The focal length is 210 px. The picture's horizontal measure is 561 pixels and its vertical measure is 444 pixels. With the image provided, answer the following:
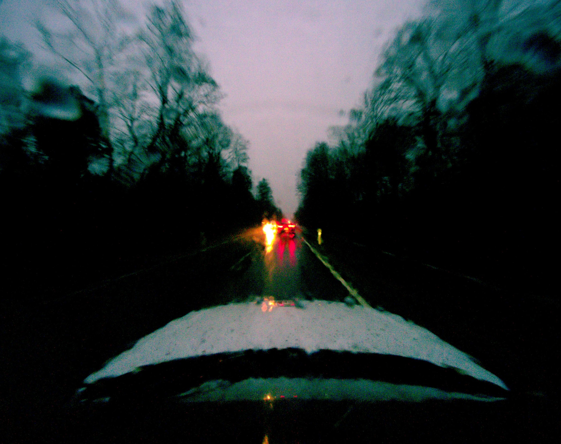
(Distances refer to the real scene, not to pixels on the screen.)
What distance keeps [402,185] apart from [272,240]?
483 inches

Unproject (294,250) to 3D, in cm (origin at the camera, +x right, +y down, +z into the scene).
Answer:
(100, 295, 2081)

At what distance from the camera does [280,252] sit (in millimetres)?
20792

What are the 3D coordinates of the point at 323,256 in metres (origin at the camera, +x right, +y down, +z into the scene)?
(1.62, 1.45, 8.64)

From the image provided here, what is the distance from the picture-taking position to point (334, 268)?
6715 millimetres

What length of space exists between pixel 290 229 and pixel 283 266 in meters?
13.8

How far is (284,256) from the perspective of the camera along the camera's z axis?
68.4 feet

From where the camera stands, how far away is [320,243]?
14995 mm

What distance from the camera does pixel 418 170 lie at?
1515cm

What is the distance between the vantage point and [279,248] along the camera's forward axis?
20927 millimetres

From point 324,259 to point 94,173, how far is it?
856 inches

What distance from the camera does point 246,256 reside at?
9.60 meters

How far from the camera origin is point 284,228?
21.0 meters

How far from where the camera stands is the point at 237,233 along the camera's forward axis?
136ft

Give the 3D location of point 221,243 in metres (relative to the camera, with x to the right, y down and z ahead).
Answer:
(-5.13, 1.85, 17.24)
